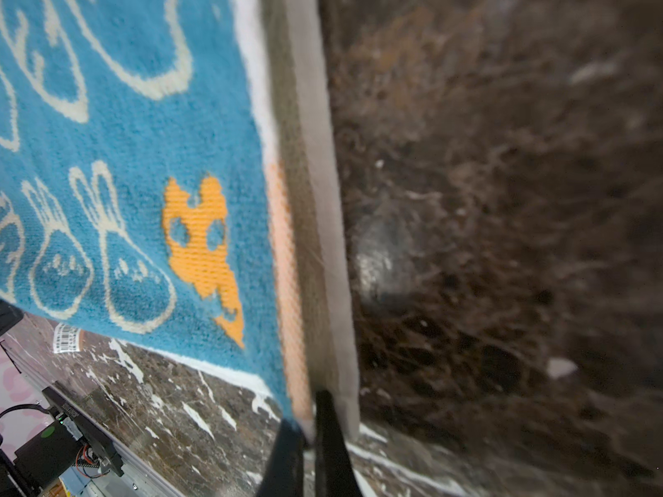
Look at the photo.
**How far would I have to move to get from the spot at pixel (586, 446) to the spot at pixel (151, 215) in a straight line in inches?**
~5.0 in

**What's the depth of the spot at pixel (470, 341) in this frame in inches?**
I'd say 2.6 in.

**I want to know how far the spot at pixel (533, 435) is from the camera. Use inches.**
2.8 in.

**camera to the spot at pixel (586, 446) distance pls
Use inches.**
Depth: 2.6 in.

**I need to know if the spot at pixel (240, 440) is closer than 10 in to the camera. Write 1 for yes and 0 for no.**
1

**Work out how far the spot at pixel (198, 209) is from the camera's viewpoint. Use inches.**
Around 3.1 in.

